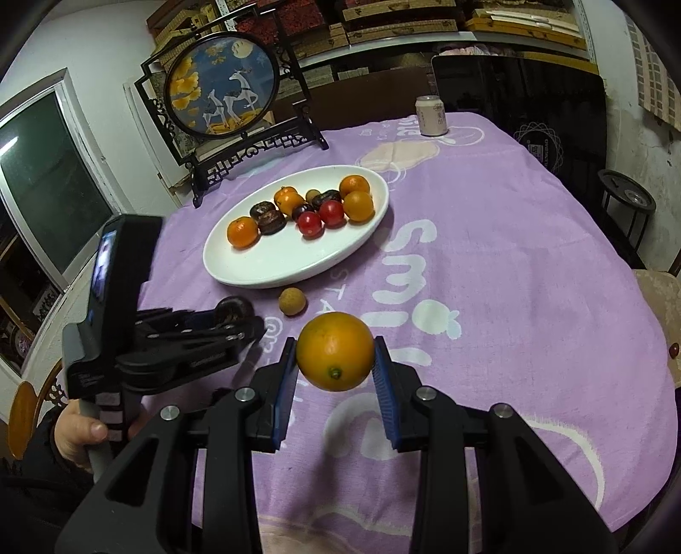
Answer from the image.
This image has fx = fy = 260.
Input: Not the pixel distance, the real one: how far is the black stand seen at column 296, row 131 from the yellow fruit seen at column 334, row 349? No need to be exact.
Output: 27 inches.
